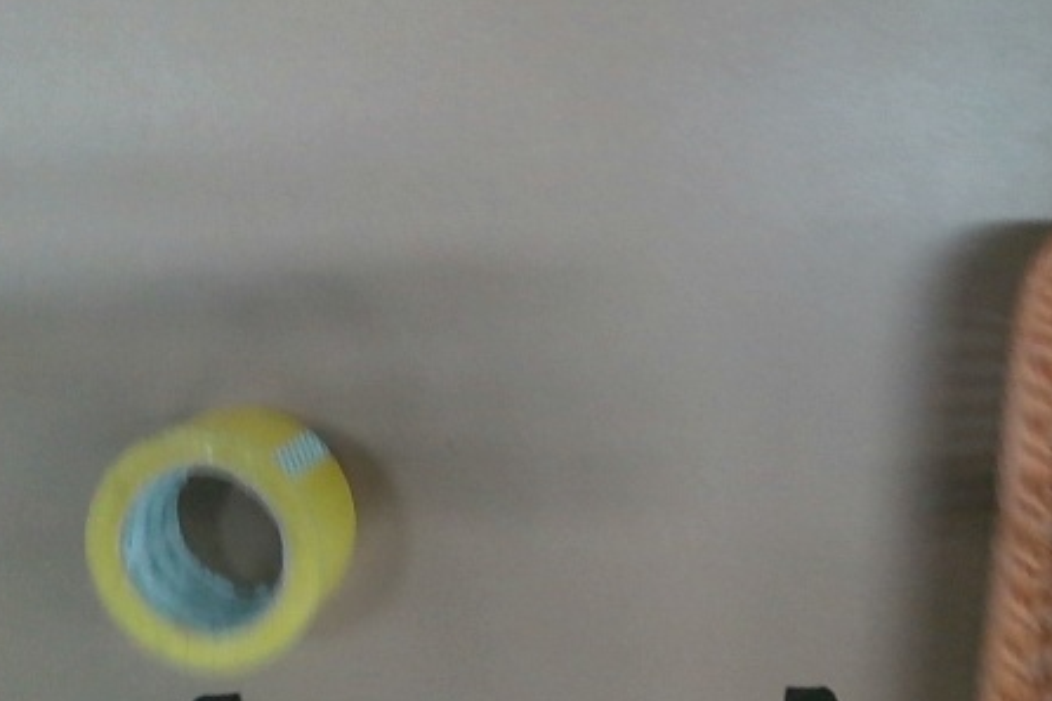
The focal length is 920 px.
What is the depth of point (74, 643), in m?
0.451
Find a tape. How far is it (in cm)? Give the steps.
Position in the image: (206, 619)
Opposite edges: (100, 598), (347, 487)
Span in pixels = sqrt((347 - 100)^2 + (598 - 487)^2) = 271 px
Actual span: about 11.2 cm
Depth = focal length * actual span / span in pixels = 920 * 11.2 / 271 = 38.0 cm
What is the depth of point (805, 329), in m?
0.398
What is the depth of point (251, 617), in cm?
39.3
